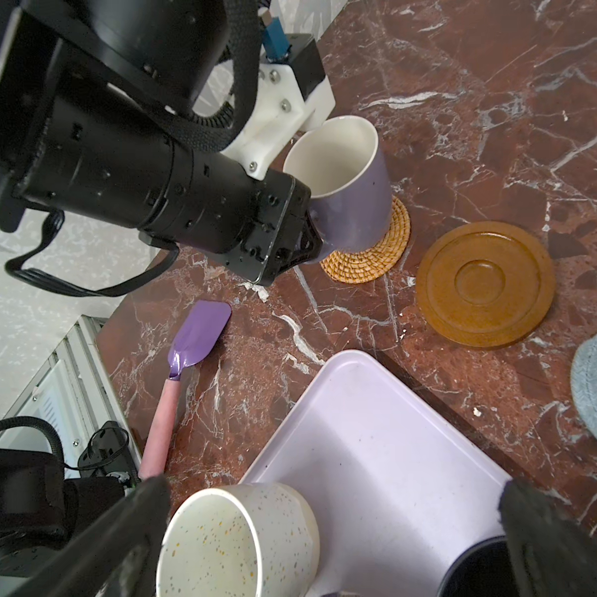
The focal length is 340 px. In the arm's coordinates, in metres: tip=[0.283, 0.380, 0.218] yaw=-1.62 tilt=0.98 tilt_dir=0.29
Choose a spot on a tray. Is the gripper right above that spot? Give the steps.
Tray: pixel (399, 486)
Spot straight below the gripper: (443, 475)
Error right in the picture: about -0.035 m
Error up in the picture: about -0.008 m
Picture right, in the arm's axes = (cos(yaw), sin(yaw)) = (cos(-1.62), sin(-1.62)) = (-0.049, -0.999)
Picture up, in the arm's axes = (-sin(yaw), cos(yaw)) = (0.999, -0.049)
Move = error right * picture right + error up * picture up = -0.035 * (-0.049, -0.999) + (-0.008) * (0.999, -0.049) = (-0.006, 0.035) m
New position = tip + move = (0.283, 0.380) + (-0.006, 0.035) = (0.277, 0.415) m
Length of the move = sqrt((-0.006)^2 + 0.035^2) = 0.036 m
Lined up (within 0.02 m)? 0.036 >= 0.02, so no
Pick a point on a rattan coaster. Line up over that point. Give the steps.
Rattan coaster: pixel (353, 268)
Spot straight below the gripper: (443, 475)
Error right in the picture: about -0.064 m
Error up in the picture: about 0.184 m
Picture right, in the arm's axes = (cos(yaw), sin(yaw)) = (cos(-1.62), sin(-1.62)) = (-0.049, -0.999)
Picture up, in the arm's axes = (-sin(yaw), cos(yaw)) = (0.999, -0.049)
Move = error right * picture right + error up * picture up = -0.064 * (-0.049, -0.999) + 0.184 * (0.999, -0.049) = (0.187, 0.055) m
New position = tip + move = (0.283, 0.380) + (0.187, 0.055) = (0.470, 0.435) m
Length of the move = sqrt(0.187^2 + 0.055^2) = 0.195 m
Lined up before the move (within 0.02 m)? 0.195 >= 0.02, so no
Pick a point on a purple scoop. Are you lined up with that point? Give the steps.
Purple scoop: pixel (207, 318)
Spot straight below the gripper: (443, 475)
Error right in the picture: about -0.257 m
Error up in the picture: about 0.165 m
Picture right, in the arm's axes = (cos(yaw), sin(yaw)) = (cos(-1.62), sin(-1.62)) = (-0.049, -0.999)
Picture up, in the arm's axes = (-sin(yaw), cos(yaw)) = (0.999, -0.049)
Move = error right * picture right + error up * picture up = -0.257 * (-0.049, -0.999) + 0.165 * (0.999, -0.049) = (0.177, 0.249) m
New position = tip + move = (0.283, 0.380) + (0.177, 0.249) = (0.460, 0.629) m
Length of the move = sqrt(0.177^2 + 0.249^2) = 0.305 m
Lined up (within 0.02 m)? 0.305 >= 0.02, so no
